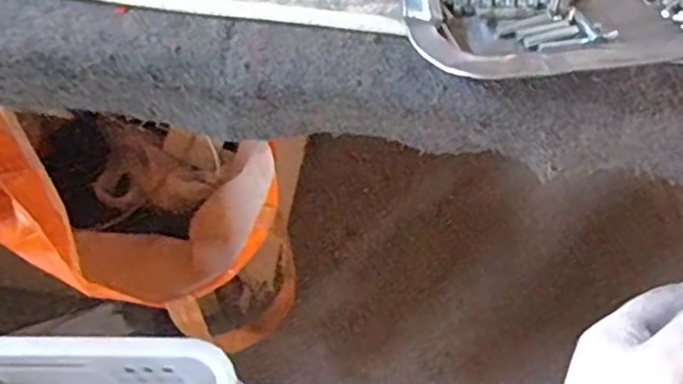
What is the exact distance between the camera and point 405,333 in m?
0.892

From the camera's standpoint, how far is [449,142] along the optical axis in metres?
0.351

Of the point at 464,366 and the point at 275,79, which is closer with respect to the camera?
the point at 275,79

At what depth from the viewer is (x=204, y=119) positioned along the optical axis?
1.231ft

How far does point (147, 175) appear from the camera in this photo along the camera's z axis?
75.6 cm

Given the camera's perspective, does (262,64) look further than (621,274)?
No

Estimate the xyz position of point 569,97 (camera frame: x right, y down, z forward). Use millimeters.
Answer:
(108, -45, 315)

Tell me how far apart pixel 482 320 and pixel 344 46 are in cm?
63.3

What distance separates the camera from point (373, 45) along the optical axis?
0.335 meters

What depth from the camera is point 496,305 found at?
89.7cm

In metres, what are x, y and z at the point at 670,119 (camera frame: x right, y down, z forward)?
(0.155, -0.034, 0.311)

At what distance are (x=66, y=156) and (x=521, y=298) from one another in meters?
0.576

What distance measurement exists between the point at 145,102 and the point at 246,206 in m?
0.297

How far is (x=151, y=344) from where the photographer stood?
58.2 cm

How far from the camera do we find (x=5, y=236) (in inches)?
24.84

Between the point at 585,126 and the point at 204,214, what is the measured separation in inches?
17.59

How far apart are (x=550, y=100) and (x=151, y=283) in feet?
1.488

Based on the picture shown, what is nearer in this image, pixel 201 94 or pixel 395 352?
pixel 201 94

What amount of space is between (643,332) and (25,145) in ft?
1.632

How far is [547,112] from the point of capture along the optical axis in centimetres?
31.9

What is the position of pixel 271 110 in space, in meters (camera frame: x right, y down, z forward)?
(-0.036, -0.042, 0.357)
